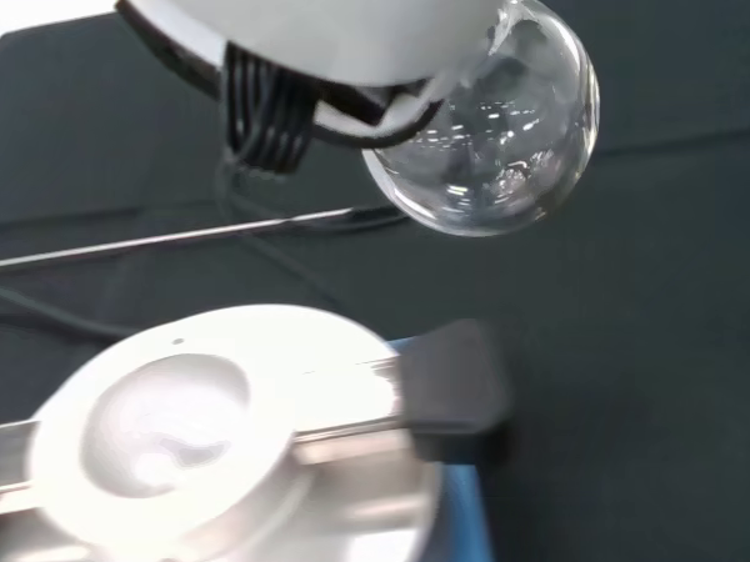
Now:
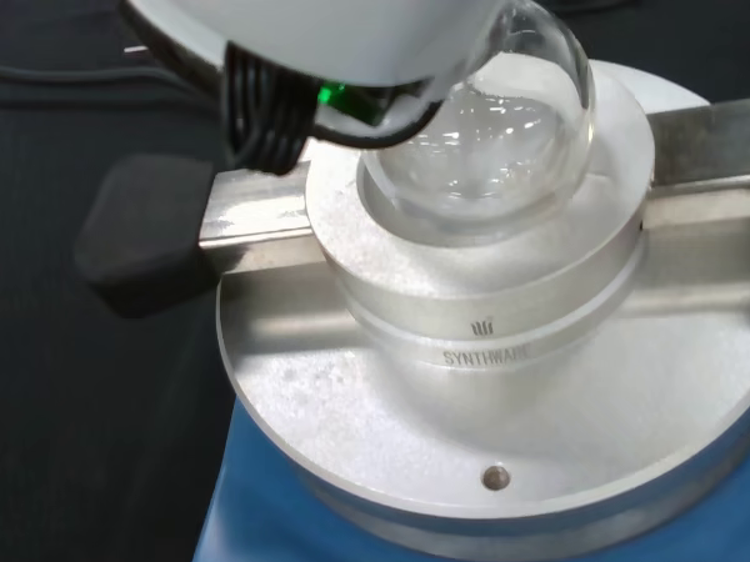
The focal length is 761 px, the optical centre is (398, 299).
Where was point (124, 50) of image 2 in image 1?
out of view
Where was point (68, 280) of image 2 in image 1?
out of view
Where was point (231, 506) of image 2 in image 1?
out of view
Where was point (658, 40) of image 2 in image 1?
[422, 252]
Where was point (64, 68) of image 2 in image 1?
out of view
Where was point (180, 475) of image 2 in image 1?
out of view
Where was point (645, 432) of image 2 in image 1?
out of view
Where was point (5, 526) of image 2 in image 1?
out of view
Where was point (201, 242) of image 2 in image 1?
out of view
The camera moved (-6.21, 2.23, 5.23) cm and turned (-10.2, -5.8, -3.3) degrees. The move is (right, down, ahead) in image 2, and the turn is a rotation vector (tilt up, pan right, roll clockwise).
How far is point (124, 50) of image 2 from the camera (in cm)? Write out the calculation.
Match in image 1: out of view, so can't triangulate
Depth by eye ≈ 43.8 cm
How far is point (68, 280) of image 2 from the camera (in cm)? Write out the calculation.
Match in image 1: out of view, so can't triangulate
Depth by eye ≈ 34.4 cm
